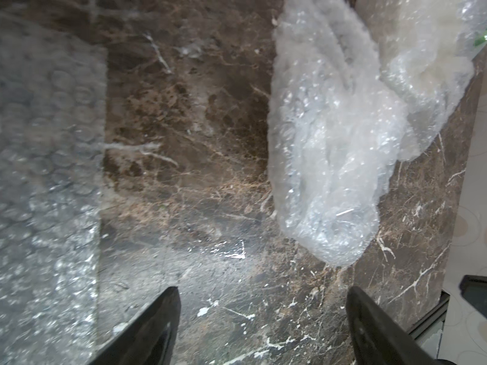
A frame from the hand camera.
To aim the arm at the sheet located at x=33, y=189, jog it thirteen centimetres left and three centimetres up.
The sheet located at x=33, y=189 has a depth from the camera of twelve centimetres.
